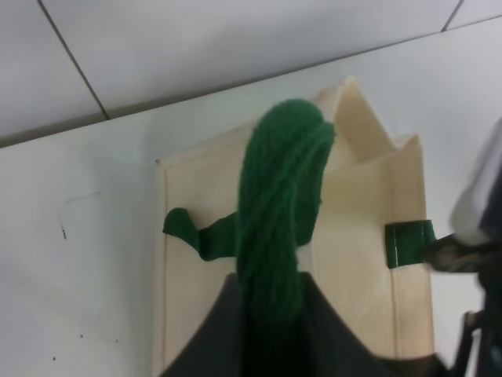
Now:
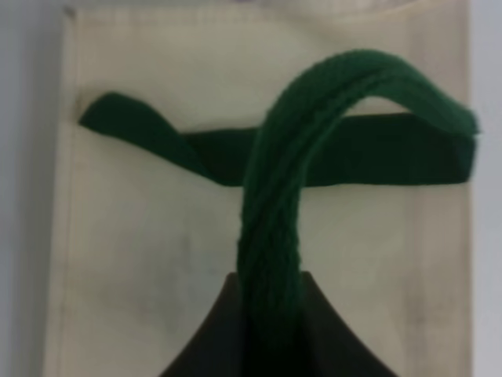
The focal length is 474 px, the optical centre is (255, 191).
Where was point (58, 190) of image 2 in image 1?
[166, 275]
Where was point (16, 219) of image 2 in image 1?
[138, 295]
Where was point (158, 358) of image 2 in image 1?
out of view
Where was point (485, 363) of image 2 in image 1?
out of view
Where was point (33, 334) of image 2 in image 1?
out of view
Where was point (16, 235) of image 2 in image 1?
[137, 306]
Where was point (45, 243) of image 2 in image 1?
[156, 313]
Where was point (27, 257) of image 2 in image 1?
[144, 322]
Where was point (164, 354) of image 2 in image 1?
out of view
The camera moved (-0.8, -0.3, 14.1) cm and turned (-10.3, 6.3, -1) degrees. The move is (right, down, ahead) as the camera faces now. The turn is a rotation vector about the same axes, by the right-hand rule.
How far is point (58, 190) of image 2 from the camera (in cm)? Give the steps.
Match in image 1: (166, 275)
Lens distortion: small
Corrected for the turn = (166, 275) rotated by (10.3, -6.3, 1) degrees = (112, 188)
Parallax in x = 112 − 58 = 54 px
Pixels from centre = 112 − 255 = -143 px
Depth = (focal length × move right − pixels from centre × move ahead) ÷ parallax = (474 × (-0.8) − (-143) × 14.1) ÷ 54 = (-379.2 − (-2016.3)) ÷ 54 = 1637.1 ÷ 54 = 30.3 cm
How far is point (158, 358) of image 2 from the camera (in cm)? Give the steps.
Match in image 1: out of view, so can't triangulate
Estimated depth ≈ 30.3 cm
